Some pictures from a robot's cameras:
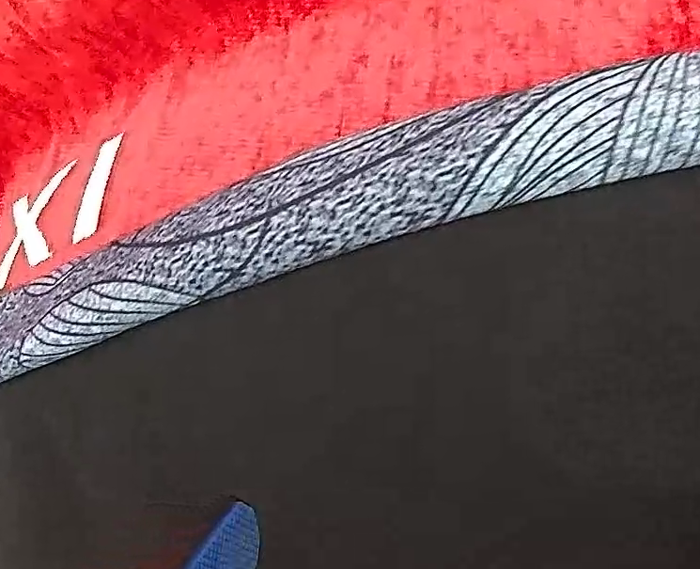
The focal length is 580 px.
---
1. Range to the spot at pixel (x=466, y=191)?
15.6 centimetres
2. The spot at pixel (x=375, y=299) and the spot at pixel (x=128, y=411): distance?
9.2 centimetres
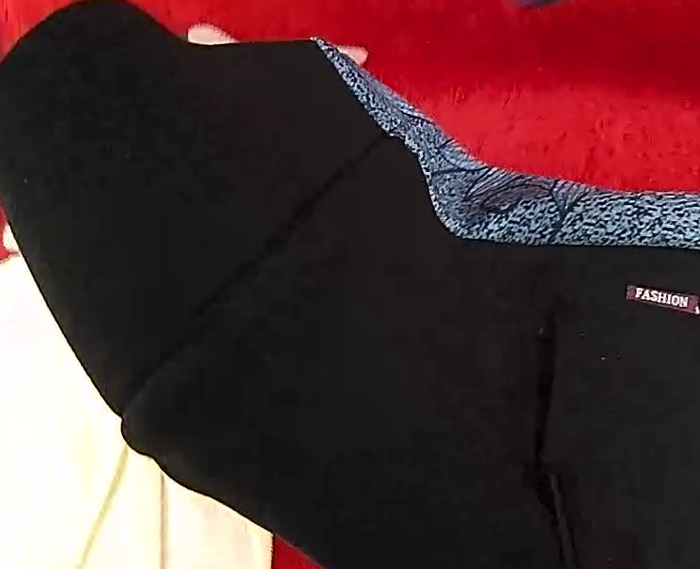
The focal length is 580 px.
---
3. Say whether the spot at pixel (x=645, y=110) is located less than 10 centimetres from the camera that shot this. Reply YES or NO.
NO
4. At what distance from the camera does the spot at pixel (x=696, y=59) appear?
22.2 centimetres
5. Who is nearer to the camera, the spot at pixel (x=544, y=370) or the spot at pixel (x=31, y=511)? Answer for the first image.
the spot at pixel (x=544, y=370)
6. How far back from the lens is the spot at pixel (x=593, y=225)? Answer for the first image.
14.0 centimetres
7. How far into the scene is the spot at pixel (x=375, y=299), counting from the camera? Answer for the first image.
15.7 centimetres
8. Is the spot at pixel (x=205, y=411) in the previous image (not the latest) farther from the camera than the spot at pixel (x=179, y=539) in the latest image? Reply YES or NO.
NO
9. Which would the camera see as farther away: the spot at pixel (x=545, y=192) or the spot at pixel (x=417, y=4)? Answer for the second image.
the spot at pixel (x=417, y=4)
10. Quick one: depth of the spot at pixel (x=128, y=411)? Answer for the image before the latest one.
17.9 centimetres
